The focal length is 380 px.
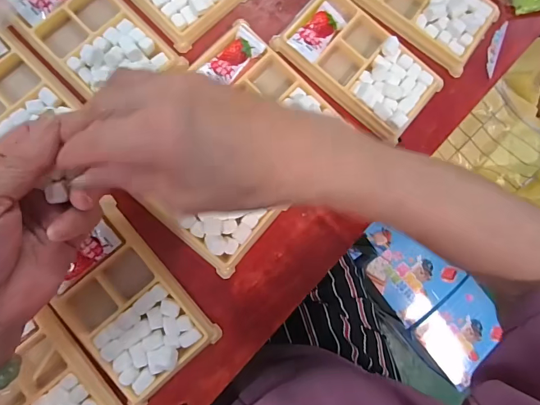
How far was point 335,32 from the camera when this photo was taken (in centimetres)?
31.3

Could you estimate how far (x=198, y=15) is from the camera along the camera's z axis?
11.80 inches

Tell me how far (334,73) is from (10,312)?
282 mm

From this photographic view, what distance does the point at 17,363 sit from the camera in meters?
0.226

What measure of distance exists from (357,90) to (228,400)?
0.991 feet

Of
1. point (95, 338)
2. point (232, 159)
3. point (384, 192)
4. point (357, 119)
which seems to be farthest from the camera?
point (357, 119)

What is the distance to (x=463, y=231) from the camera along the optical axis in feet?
0.749

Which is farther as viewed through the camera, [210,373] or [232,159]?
[210,373]

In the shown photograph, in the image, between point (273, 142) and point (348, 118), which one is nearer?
point (273, 142)

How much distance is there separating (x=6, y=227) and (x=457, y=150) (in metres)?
0.924

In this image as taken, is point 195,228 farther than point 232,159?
Yes

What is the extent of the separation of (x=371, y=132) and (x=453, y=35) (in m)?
0.115

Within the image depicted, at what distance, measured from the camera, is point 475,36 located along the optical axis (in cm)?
32.7

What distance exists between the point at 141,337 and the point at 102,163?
15.5cm

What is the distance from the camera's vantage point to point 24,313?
20.8cm

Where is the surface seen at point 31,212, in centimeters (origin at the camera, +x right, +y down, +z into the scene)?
(-13.5, 0.5, 21.6)

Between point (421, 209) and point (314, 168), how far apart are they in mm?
74

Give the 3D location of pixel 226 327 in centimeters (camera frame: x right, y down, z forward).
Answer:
(-3.4, 9.5, 30.4)

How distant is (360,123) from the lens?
323 millimetres

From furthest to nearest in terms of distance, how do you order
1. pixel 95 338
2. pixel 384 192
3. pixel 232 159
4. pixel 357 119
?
pixel 357 119
pixel 95 338
pixel 384 192
pixel 232 159

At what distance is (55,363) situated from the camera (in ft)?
0.958

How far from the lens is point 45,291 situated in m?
0.216

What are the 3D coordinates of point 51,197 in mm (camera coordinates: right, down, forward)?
(-125, -4, 218)
